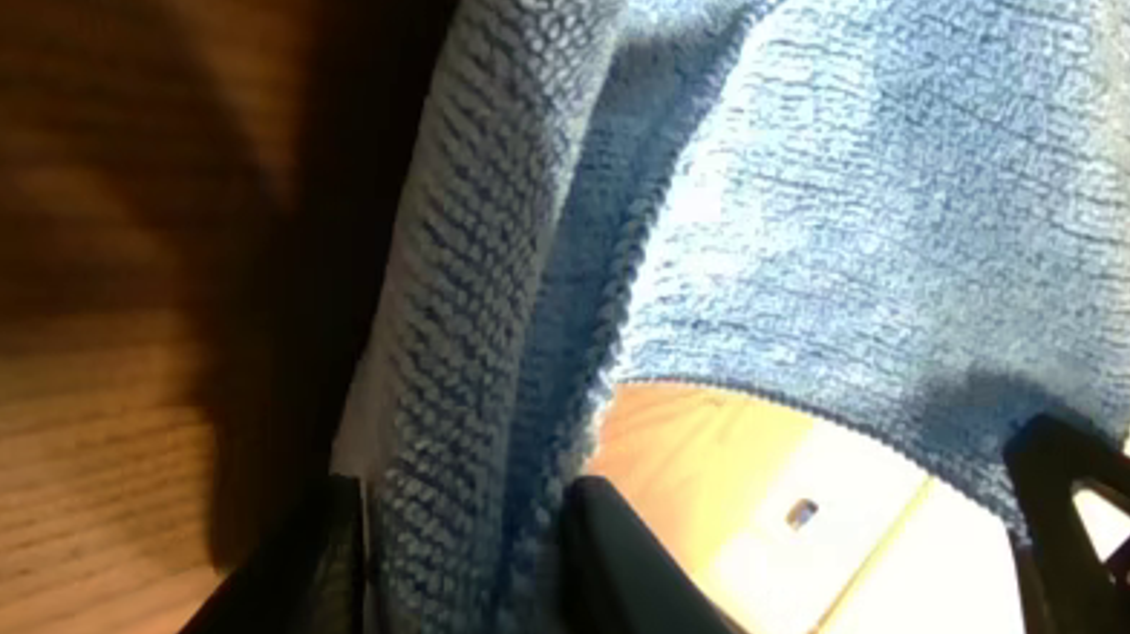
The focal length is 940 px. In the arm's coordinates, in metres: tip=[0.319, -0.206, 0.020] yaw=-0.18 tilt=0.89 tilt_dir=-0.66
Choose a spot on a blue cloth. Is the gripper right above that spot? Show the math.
Blue cloth: pixel (794, 159)
Going straight down, the gripper lands at: (441, 520)
Offset right in the picture ~ 0.097 m
Offset up in the picture ~ -0.024 m, ignoring height (the point only appears above the landing spot because of the viewpoint)
Picture right, in the arm's axes = (cos(yaw), sin(yaw)) = (cos(-0.18), sin(-0.18)) = (0.984, -0.179)
Picture up, in the arm's axes = (-sin(yaw), cos(yaw)) = (0.179, 0.984)
Move = offset right * picture right + offset up * picture up = 0.097 * (0.984, -0.179) + (-0.024) * (0.179, 0.984) = (0.091, -0.041) m
New position = tip + move = (0.319, -0.206) + (0.091, -0.041) = (0.410, -0.247) m
Length of the move = sqrt(0.091**2 + (-0.041)**2) = 0.100 m
Lined up (within 0.02 m)? 0.100 >= 0.02, so no
